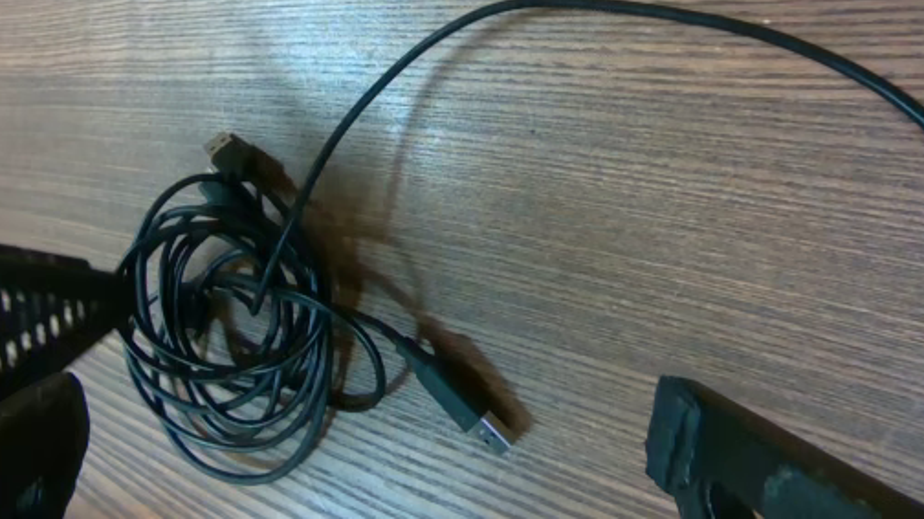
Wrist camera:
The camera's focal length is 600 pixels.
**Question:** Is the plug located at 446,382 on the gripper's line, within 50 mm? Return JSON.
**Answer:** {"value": false}

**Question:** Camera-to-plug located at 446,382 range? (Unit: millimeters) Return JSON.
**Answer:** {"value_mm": 199}

